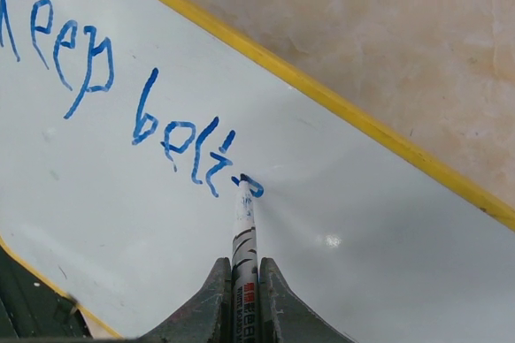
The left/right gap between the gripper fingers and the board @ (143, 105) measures 5.6 cm to the left.
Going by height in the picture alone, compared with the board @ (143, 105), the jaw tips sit lower.
